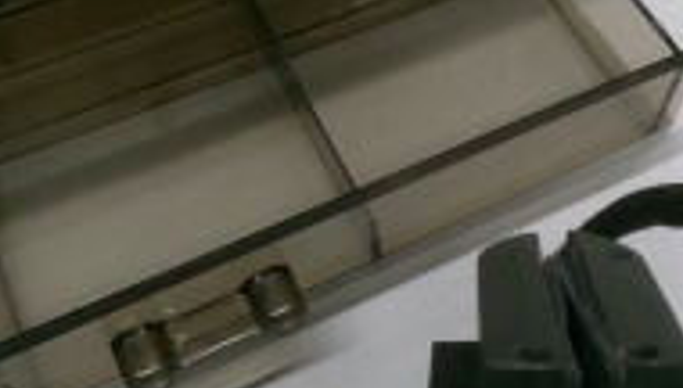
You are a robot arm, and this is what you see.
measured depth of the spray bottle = Not in the image.
camera range to the spot at pixel (339, 120) = 19 cm.
depth at the small metal handle = 15 cm.
